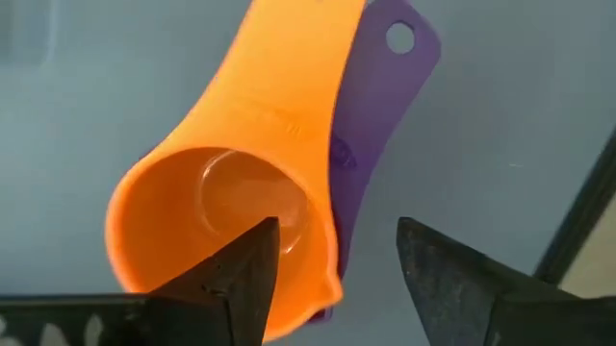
Q: does the tool need to go right to center on the purple cup at (371, 106)
A: yep
Q: Is the orange measuring cup at (226, 208) on the gripper's line, within 24 millimetres?
A: nope
Q: With 200 millimetres more along my pointing direction, would I still be short of the purple cup at (371, 106)?
A: nope
